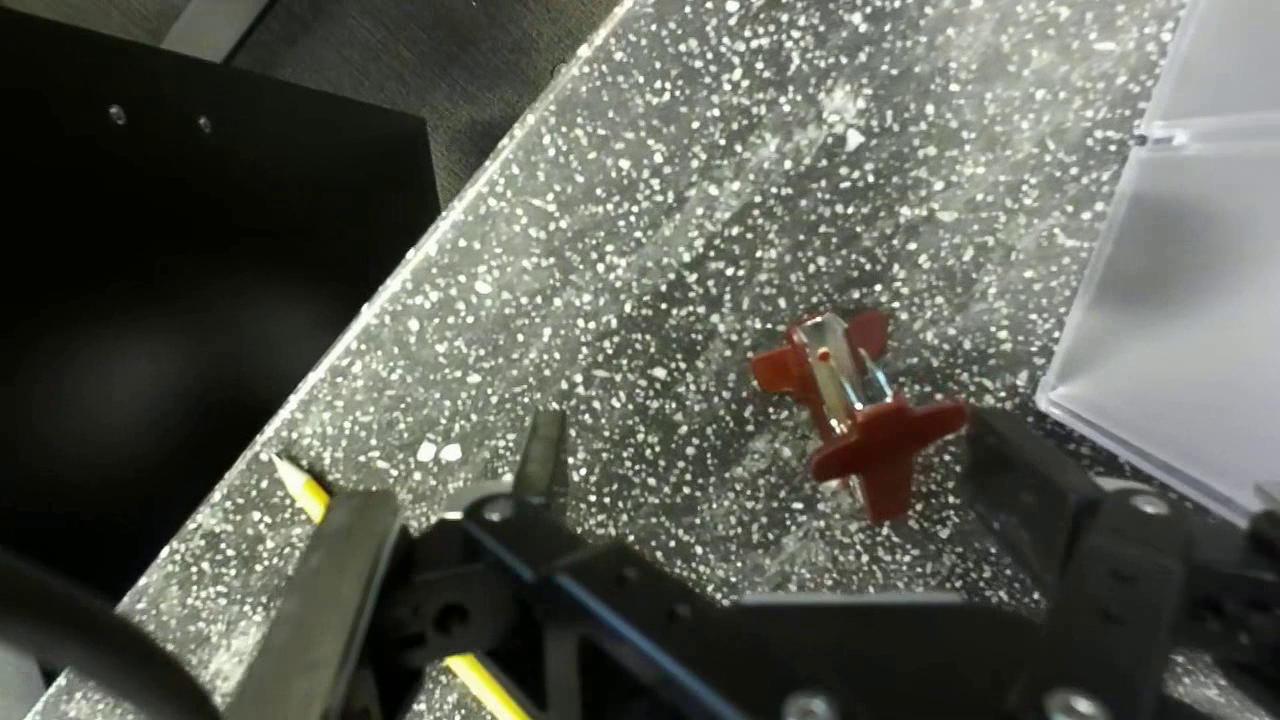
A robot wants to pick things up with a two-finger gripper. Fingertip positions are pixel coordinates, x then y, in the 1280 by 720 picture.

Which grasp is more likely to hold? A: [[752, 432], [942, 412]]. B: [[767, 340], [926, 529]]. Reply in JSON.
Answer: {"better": "A", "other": "slips"}

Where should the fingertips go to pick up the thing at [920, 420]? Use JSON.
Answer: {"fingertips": [[759, 474], [940, 427]]}

